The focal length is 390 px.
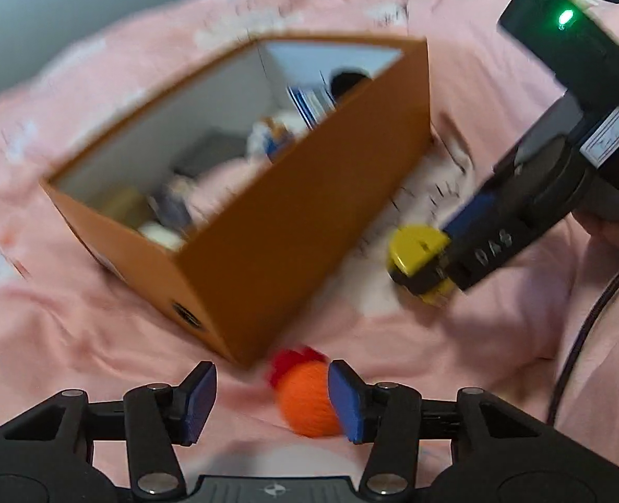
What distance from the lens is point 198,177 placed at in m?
0.37

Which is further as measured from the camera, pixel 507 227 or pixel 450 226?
pixel 450 226

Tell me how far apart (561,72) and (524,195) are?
52 millimetres

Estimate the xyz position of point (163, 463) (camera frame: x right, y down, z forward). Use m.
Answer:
(-0.027, 0.040, 0.062)

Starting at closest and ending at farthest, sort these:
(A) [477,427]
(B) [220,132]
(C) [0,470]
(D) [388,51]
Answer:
(C) [0,470]
(A) [477,427]
(D) [388,51]
(B) [220,132]

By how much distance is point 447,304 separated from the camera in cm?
25.2

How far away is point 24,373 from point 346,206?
245mm

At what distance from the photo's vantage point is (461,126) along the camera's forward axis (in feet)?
1.14

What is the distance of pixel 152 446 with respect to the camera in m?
0.07

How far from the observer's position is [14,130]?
2.219 ft

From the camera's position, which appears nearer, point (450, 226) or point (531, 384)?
point (531, 384)

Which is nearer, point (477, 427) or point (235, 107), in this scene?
point (477, 427)

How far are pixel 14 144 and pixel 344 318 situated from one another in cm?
78.0

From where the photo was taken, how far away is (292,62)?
16.99 inches

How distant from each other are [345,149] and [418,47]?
0.13 meters

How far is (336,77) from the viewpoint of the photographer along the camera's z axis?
1.013 feet

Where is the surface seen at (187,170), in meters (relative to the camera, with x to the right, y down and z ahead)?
(-0.125, -0.085, 0.382)

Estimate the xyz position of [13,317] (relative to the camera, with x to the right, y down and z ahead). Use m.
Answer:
(-0.212, 0.045, 0.219)

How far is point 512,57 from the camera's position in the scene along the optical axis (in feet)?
1.04

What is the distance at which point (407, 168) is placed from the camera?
0.34 metres

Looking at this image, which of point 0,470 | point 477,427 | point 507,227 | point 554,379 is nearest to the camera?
point 0,470

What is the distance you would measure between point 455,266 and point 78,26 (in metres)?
2.06

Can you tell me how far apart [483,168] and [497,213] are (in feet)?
0.69
